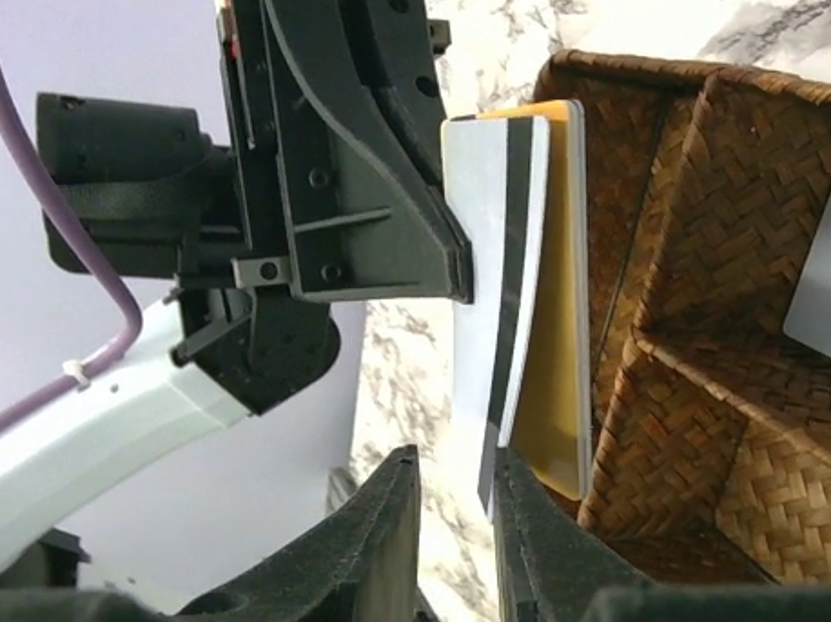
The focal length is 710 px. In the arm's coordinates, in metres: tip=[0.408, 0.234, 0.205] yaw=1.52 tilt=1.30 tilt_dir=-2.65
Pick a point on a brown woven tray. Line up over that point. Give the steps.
Brown woven tray: at (753, 461)
Going straight down, the gripper lands at: (567, 455)
Offset right in the picture ≈ -0.088 m (as if seen from straight overhead; perspective puts the point's pixel right of the landing spot)
Offset up in the picture ≈ -0.008 m
Picture right, in the arm's axes = (cos(yaw), sin(yaw)) = (cos(1.52), sin(1.52)) = (0.051, 0.999)
Picture up, in the arm's axes = (-sin(yaw), cos(yaw)) = (-0.999, 0.051)
Move = offset right × picture right + offset up × picture up = -0.088 × (0.051, 0.999) + (-0.008) × (-0.999, 0.051) = (0.004, -0.088) m
Target = tip + move = (0.408, 0.234) + (0.004, -0.088) = (0.412, 0.146) m
Distance to move = √(0.004² + (-0.088)²) = 0.088 m
Lined up before the move (within 0.02 m)? 0.088 ≥ 0.02, so no
